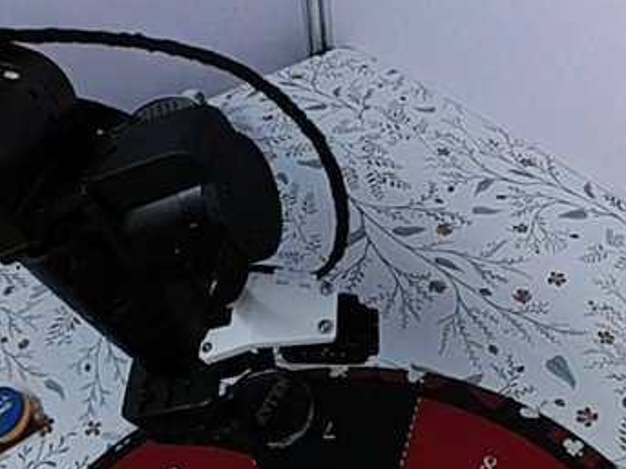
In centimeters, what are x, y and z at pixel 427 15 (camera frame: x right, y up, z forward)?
(13.5, 26.8, 71.9)

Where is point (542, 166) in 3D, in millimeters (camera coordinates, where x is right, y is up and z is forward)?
(247, 76, 639)

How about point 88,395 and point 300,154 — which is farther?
point 300,154

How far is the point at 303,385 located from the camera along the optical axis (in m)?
0.421

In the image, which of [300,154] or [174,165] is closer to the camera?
[174,165]

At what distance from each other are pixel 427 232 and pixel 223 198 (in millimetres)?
366

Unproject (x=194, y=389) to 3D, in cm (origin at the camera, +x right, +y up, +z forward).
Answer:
(-6.4, -8.1, 32.1)

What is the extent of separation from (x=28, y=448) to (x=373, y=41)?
66.2 cm

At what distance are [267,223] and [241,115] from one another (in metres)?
0.521

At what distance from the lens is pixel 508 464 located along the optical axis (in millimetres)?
394

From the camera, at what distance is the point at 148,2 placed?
75.4 centimetres

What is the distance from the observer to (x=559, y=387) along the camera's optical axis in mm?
437

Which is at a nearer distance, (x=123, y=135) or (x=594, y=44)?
(x=123, y=135)

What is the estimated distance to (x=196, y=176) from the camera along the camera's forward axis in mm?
238

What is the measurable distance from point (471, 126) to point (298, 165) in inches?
8.19

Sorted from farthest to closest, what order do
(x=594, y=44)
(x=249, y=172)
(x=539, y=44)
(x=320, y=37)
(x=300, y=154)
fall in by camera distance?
(x=320, y=37) > (x=300, y=154) > (x=539, y=44) > (x=594, y=44) > (x=249, y=172)

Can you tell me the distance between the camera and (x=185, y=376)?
328 mm

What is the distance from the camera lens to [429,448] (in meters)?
0.413

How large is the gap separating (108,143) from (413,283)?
0.331m

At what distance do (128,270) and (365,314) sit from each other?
4.99 inches

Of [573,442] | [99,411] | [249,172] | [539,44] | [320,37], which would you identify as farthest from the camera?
[320,37]

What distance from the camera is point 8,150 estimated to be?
0.757 ft

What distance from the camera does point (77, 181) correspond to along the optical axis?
25.3 cm
